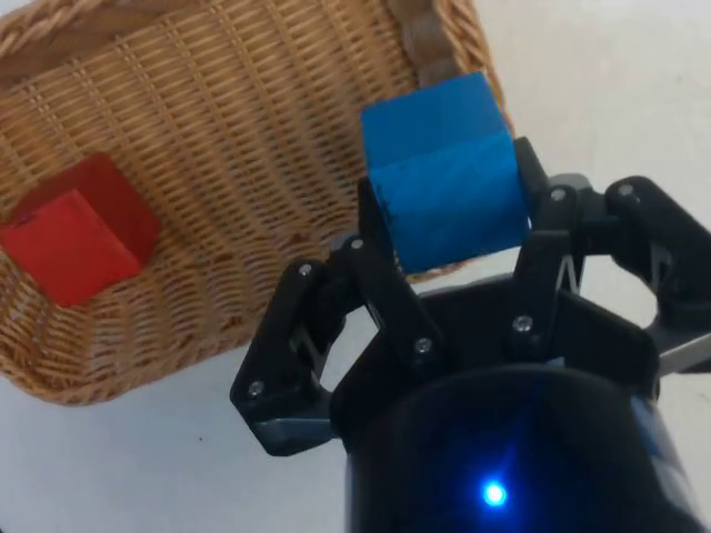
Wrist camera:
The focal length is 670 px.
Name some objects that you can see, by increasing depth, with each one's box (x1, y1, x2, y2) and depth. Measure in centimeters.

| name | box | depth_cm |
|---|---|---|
| red cube | [0, 153, 161, 306] | 31.6 |
| brown wicker basket | [0, 0, 503, 404] | 35.1 |

